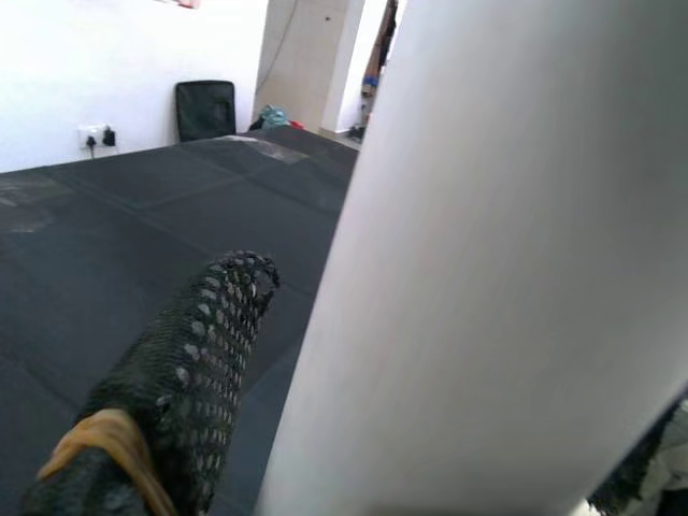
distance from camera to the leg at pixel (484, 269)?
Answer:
About 5.1 cm from the camera.
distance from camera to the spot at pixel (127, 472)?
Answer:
About 6.0 cm from the camera.
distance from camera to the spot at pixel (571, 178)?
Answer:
About 4.7 cm from the camera.
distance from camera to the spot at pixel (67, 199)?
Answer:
About 45.5 cm from the camera.
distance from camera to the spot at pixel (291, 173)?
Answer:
About 73.6 cm from the camera.
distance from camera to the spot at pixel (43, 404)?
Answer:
About 25.3 cm from the camera.
